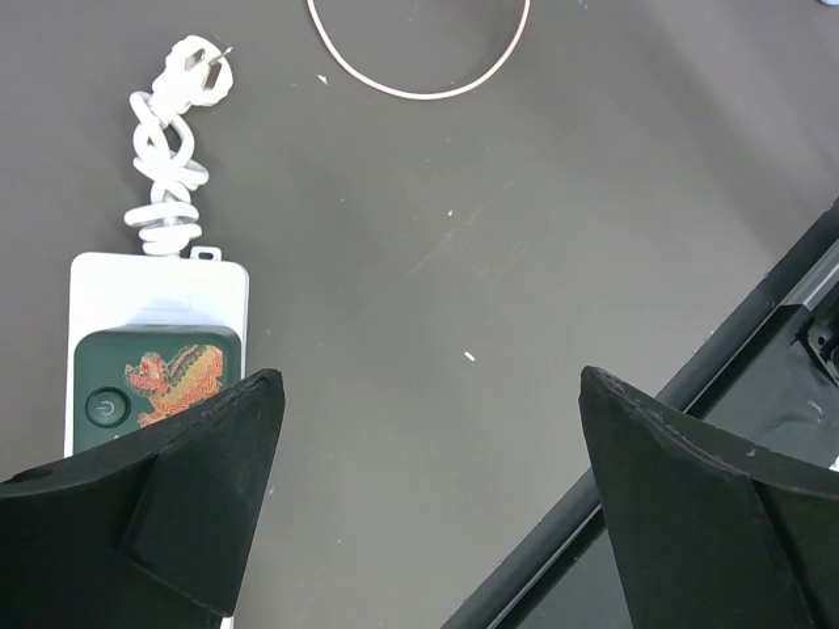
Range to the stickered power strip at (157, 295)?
about 0.247 meters

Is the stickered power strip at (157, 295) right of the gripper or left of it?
left

